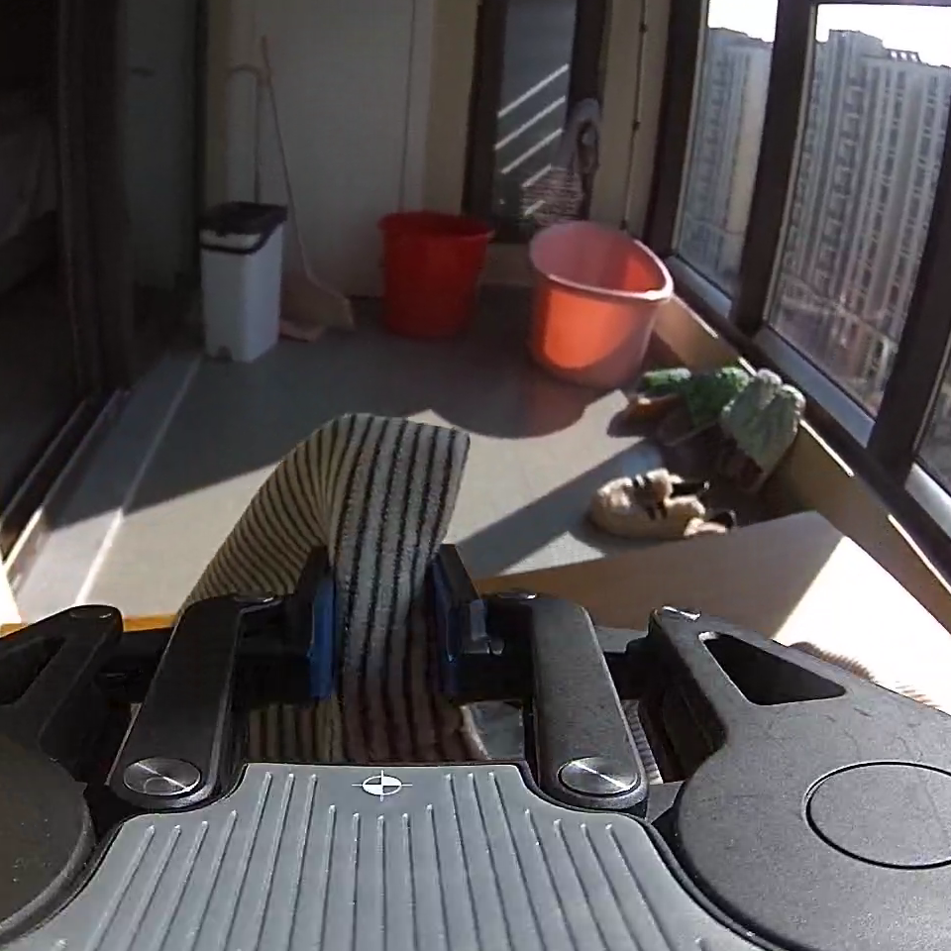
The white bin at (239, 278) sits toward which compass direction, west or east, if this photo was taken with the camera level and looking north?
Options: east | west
west
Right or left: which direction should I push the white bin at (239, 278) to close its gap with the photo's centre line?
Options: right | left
right
